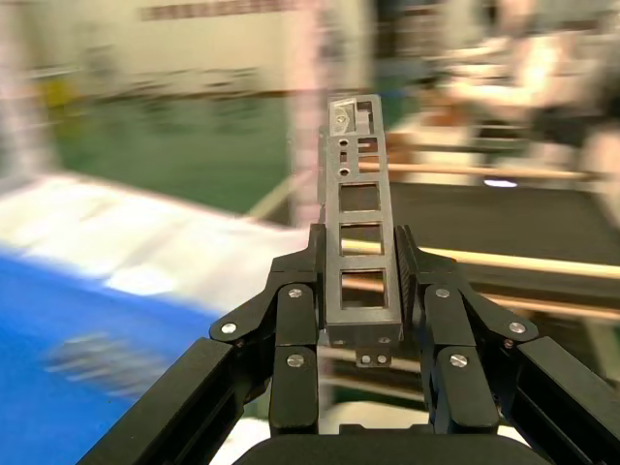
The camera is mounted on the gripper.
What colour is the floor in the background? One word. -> Green
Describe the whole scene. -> A black two-fingered gripper holds a long grey metal part with rectangular openings. Behind it, a blurred indoor workspace shows a bright blue surface on the left and a dark flat surface with pale rails on the right. A green floor and a light wall are visible further back.
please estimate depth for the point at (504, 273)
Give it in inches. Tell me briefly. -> 40.7 inches.
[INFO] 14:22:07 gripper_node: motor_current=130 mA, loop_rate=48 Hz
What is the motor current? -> The motor current is 130 mA.
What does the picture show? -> A black robotic gripper is holding a grey slotted metal part in front of a blurred indoor workspace.
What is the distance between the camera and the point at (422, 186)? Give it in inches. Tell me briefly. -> I'd say 63.9 inches.
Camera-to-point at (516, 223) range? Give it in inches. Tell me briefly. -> It's 50.6 inches away.
